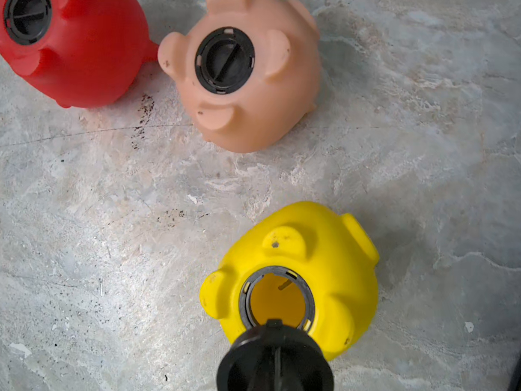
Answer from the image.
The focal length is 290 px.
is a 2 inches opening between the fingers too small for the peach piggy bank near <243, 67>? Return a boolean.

True

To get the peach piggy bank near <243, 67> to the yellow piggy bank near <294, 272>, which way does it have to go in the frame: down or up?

down

